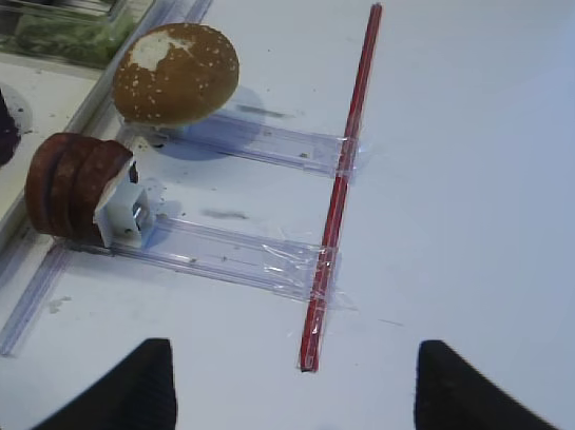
> What's the distance between the gripper's fingertips and the patties @ (x=73, y=190)?
1. 106.8 centimetres 2. 234.9 centimetres 3. 48.6 centimetres 4. 22.1 centimetres
4.
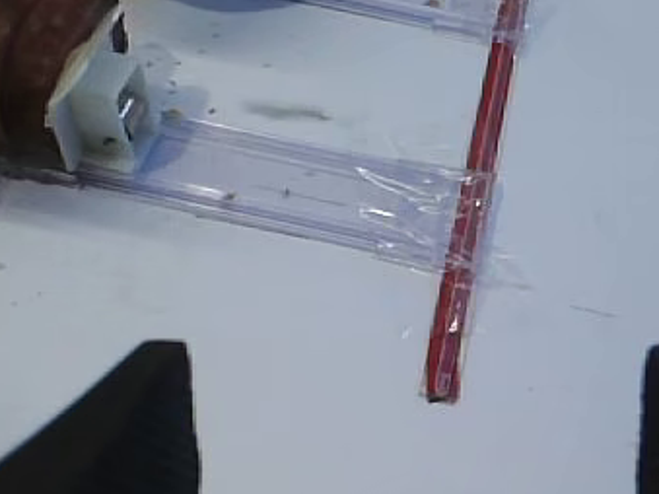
> What's the distance between the gripper's fingertips and the red rod @ (x=500, y=47)?
1. 27.9 centimetres 2. 8.7 centimetres 3. 4.9 centimetres 4. 15.6 centimetres
1.
